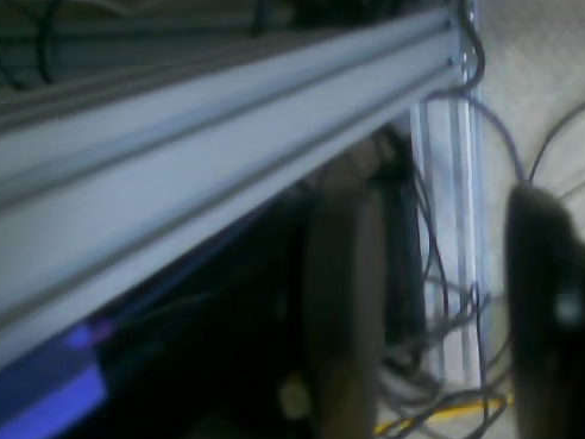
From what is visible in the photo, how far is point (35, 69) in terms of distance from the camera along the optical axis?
34.98 inches

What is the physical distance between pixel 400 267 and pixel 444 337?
95 mm

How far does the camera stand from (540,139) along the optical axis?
627 millimetres

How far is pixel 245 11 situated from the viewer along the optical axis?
726mm

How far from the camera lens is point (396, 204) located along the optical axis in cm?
68.6

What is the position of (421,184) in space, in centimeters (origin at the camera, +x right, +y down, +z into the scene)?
(13.5, -3.6, 67.1)

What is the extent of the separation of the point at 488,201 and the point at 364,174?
0.456 feet

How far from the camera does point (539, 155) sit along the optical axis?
24.94 inches

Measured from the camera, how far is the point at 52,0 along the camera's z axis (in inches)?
32.89

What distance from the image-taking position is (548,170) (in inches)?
24.93

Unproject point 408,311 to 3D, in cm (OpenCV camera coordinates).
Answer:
(13.1, 10.3, 72.3)

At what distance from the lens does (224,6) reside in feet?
2.416
